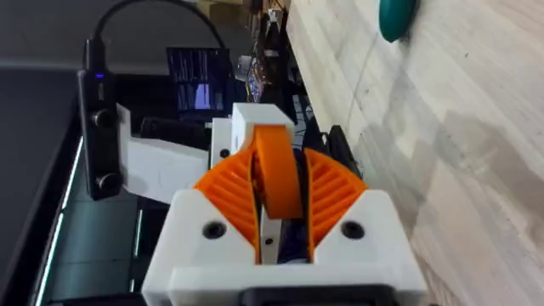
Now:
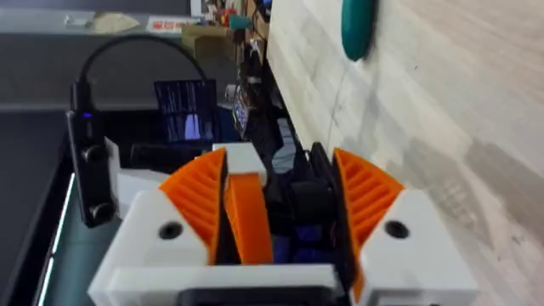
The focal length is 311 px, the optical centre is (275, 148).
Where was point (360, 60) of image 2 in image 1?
[397, 41]
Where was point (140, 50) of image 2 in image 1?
[153, 13]
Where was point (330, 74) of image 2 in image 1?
[358, 53]
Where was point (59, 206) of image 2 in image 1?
[68, 166]
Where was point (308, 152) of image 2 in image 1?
[325, 135]
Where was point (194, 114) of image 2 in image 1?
[205, 84]
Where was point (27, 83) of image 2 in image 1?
[38, 40]
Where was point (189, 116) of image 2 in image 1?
[201, 86]
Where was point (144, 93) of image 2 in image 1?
[156, 59]
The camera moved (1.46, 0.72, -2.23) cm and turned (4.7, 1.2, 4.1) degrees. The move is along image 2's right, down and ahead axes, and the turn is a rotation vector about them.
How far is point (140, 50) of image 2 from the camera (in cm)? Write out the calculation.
Same point in image 1: (153, 13)
Lens distortion: small
With the camera's turn undone = (153, 13) rotated by (-4.7, -1.2, -4.1) degrees = (141, 50)
Shift in x = 141 - 140 = 1 px, too small to triangulate
Estimated depth ≈ 249.5 cm
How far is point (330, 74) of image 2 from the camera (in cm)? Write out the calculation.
Same point in image 1: (358, 53)
Lens distortion: small
With the camera's turn undone = (358, 53) rotated by (-4.7, -1.2, -4.1) degrees = (343, 75)
Shift in x = 343 - 330 = 13 px
Pixels from centre = 343 - 275 = 68 px
Depth = (focal length × move right - pixels from centre × move ahead) / shift = (311 × 1.46 - 68 × (-2.23)) / 13 = (454.06 - (-151.64)) / 13 = 605.7 / 13 = 46.6 cm
